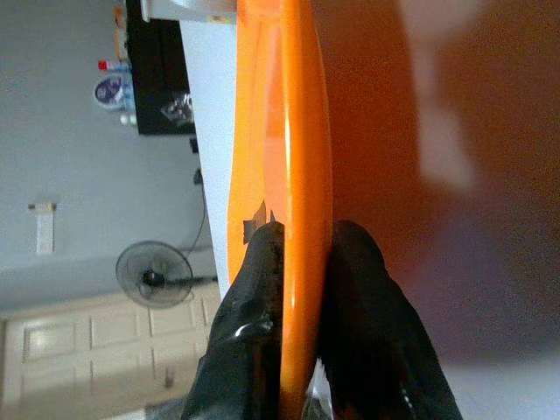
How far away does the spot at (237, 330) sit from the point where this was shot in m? 0.061
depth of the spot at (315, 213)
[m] 0.063
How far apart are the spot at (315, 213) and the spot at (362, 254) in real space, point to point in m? 0.017
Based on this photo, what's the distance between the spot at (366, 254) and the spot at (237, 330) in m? 0.030
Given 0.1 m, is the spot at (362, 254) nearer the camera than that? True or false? True.
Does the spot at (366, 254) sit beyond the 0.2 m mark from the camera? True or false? False.
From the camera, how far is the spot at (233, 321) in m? 0.063
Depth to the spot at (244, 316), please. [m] 0.062
